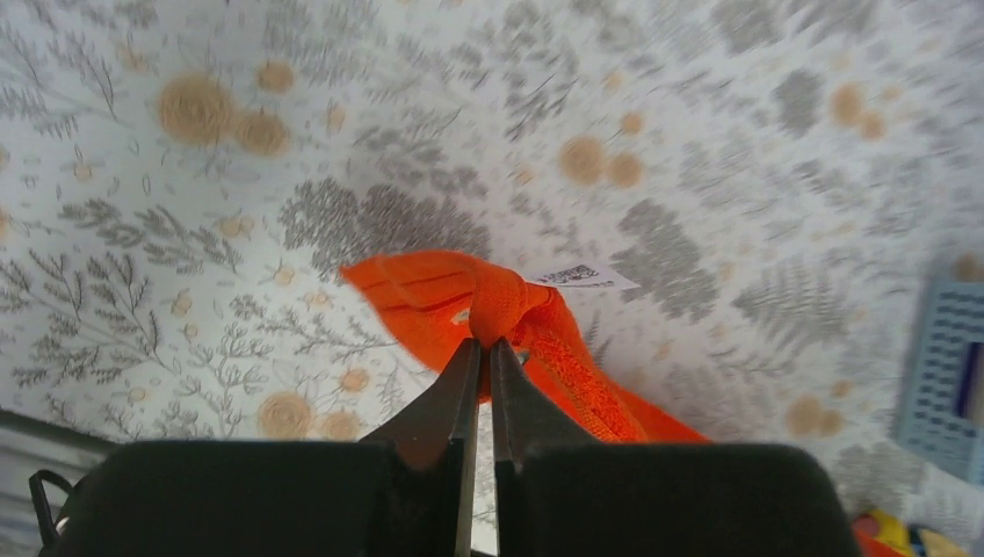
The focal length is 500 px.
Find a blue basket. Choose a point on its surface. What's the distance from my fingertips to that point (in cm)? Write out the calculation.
Where the fingertips would meet: pixel (485, 349), depth ~ 14.9 cm
Blue basket: pixel (941, 435), depth ~ 51.5 cm
Ahead = object depth - fingertip depth = 51.5 - 14.9 = 36.6 cm
Right of the fingertips ~ 46.9 cm
Down from the fingertips ~ 14.0 cm
Distance = sqrt(ahead**2 + right**2 + down**2) = sqrt(36.6**2 + 46.9**2 + 14.0**2) = 61.1 cm
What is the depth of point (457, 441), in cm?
7.6
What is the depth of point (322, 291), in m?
0.362
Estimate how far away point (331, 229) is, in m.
0.357
